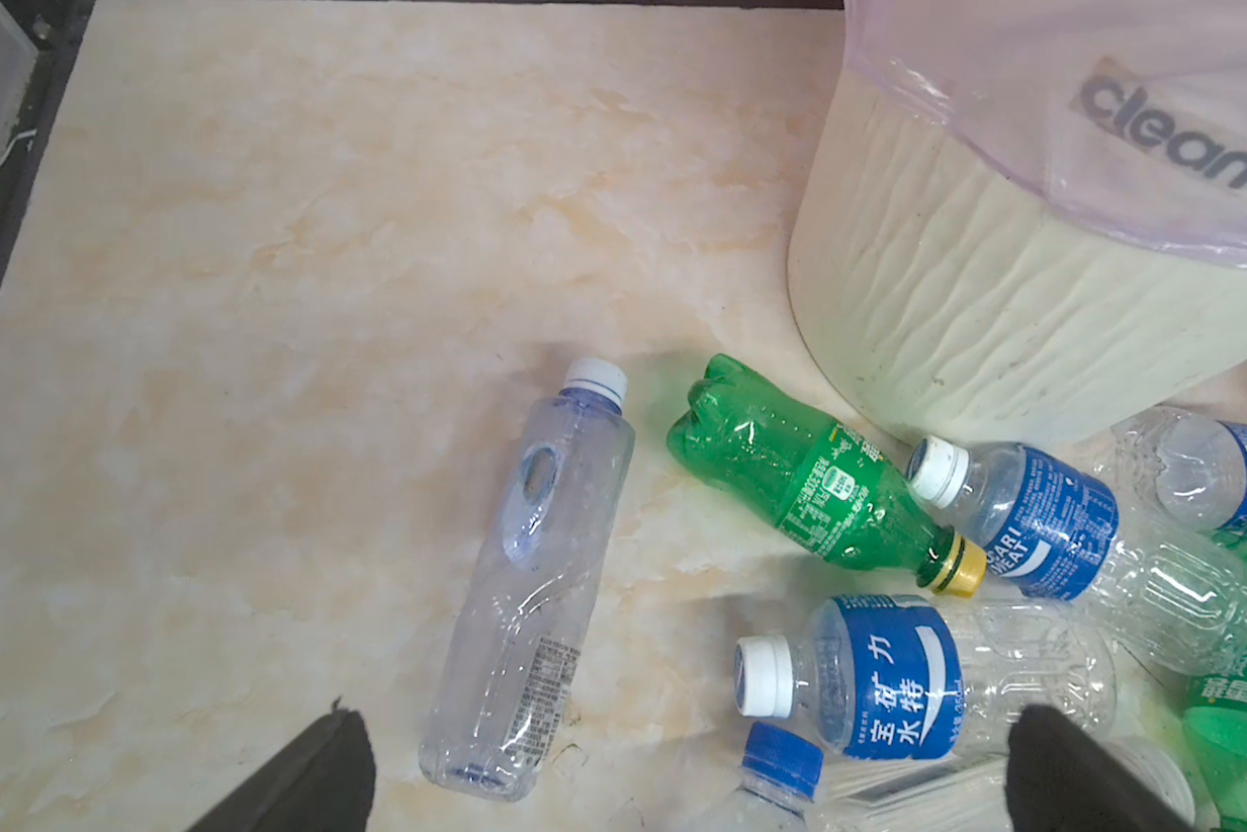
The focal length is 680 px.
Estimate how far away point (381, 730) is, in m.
0.301
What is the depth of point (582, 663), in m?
0.322
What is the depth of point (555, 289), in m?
0.407
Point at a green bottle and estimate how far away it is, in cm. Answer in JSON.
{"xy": [755, 442], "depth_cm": 32.4}
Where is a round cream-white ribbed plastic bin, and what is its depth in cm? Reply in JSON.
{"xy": [985, 325], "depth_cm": 28.2}
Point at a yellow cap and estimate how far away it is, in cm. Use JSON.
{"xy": [965, 569], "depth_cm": 32.2}
